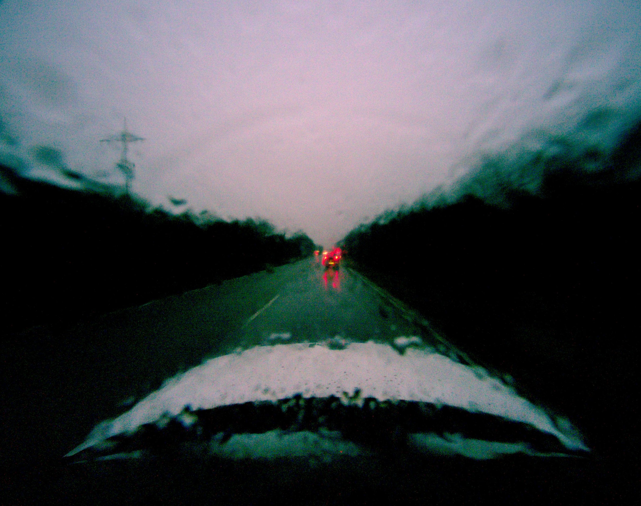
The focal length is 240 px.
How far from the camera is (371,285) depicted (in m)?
11.1

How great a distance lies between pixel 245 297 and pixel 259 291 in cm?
147

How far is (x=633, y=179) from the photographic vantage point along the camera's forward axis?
5.77 metres

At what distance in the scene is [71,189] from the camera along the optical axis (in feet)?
36.2

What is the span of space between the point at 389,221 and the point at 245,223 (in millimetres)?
18127

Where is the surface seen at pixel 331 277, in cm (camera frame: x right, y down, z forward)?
(72, 256, 2433)

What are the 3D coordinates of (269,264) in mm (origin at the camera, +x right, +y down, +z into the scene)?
(-8153, 1816, 34990)

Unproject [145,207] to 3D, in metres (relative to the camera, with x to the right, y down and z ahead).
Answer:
(-13.06, -3.14, 17.46)

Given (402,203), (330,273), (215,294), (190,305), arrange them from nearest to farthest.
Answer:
(190,305)
(215,294)
(330,273)
(402,203)

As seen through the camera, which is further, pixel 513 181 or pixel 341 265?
pixel 341 265

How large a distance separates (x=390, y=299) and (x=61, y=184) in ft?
52.1

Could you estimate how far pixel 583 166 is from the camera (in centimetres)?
704

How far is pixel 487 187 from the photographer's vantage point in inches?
467

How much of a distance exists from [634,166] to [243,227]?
29.1 metres

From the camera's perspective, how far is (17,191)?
8172 mm

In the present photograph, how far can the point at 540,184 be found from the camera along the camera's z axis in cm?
841

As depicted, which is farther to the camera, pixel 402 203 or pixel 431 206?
pixel 402 203

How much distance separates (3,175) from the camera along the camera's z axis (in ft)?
26.8

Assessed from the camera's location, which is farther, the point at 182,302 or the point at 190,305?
the point at 182,302

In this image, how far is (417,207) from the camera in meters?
23.8

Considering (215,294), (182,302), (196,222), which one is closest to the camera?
(182,302)

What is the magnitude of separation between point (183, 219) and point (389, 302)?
16.8 m

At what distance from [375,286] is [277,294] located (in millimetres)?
4509
